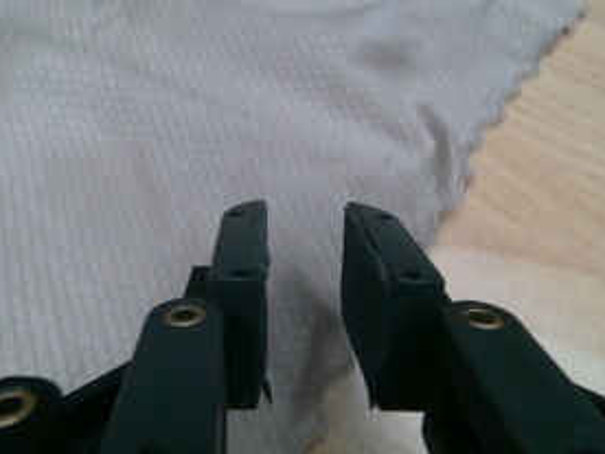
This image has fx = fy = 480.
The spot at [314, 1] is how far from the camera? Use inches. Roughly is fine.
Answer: Close to 7 inches.
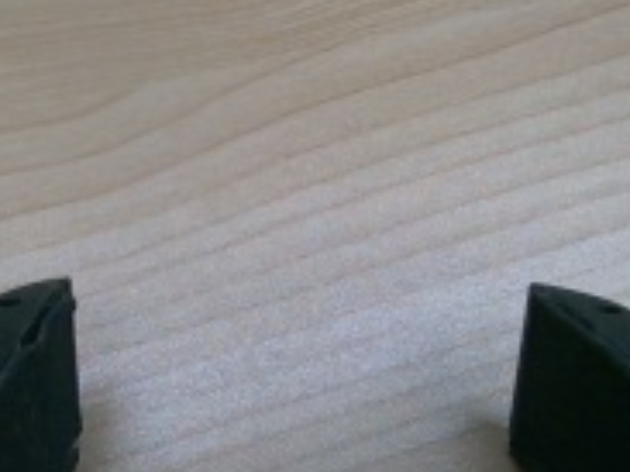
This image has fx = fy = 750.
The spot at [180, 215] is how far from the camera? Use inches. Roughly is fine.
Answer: Close to 5 inches.
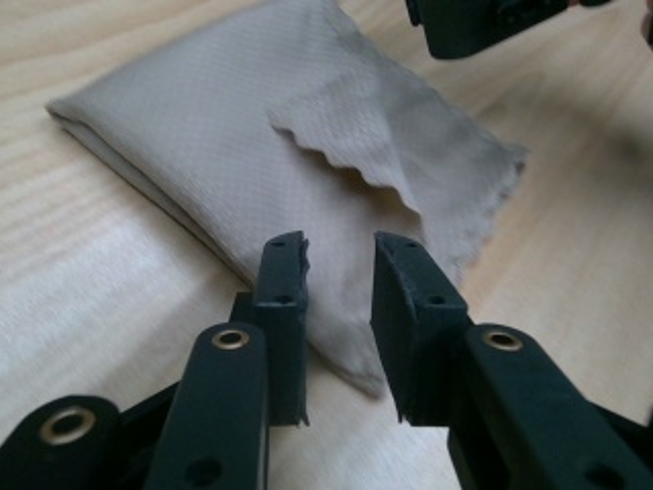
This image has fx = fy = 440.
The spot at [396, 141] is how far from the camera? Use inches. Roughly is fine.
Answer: Close to 7 inches.
